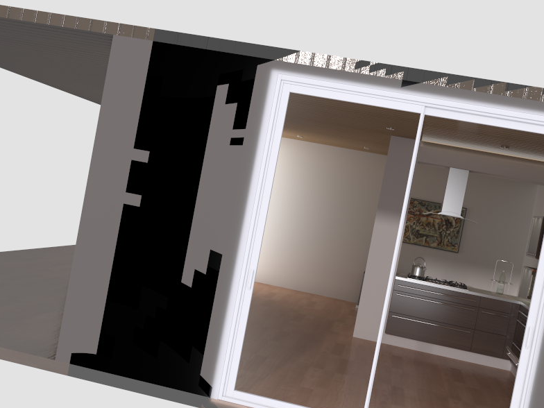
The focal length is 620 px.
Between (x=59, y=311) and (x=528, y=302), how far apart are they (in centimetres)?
579

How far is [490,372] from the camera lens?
742 cm

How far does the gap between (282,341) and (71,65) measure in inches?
160

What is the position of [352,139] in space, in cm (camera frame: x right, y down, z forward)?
(124, -99, 945)

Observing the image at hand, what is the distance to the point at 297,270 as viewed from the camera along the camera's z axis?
11197 mm

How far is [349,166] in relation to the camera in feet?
36.2

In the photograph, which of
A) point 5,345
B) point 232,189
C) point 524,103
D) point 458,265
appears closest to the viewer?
point 524,103

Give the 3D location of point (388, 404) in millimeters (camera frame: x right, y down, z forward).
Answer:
(1043, 1804, 5456)

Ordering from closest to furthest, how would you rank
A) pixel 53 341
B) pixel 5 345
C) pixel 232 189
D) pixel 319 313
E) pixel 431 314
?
pixel 232 189
pixel 5 345
pixel 53 341
pixel 431 314
pixel 319 313

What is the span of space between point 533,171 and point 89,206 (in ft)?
17.9

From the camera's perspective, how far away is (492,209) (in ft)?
34.6

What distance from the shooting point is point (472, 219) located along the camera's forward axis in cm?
1060

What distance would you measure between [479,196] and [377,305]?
3.72 m

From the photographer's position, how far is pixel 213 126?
490 cm

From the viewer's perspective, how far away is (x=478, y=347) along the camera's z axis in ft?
25.2

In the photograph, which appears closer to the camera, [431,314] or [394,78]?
[394,78]

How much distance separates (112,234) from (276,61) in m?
1.91

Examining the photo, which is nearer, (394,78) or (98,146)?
(394,78)

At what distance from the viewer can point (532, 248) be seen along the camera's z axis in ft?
28.2

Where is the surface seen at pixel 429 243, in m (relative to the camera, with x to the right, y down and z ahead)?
(2.79, 0.69, 10.72)

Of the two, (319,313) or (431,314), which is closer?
(431,314)

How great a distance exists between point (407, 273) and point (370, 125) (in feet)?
13.8

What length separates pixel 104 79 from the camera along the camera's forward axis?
26.2ft
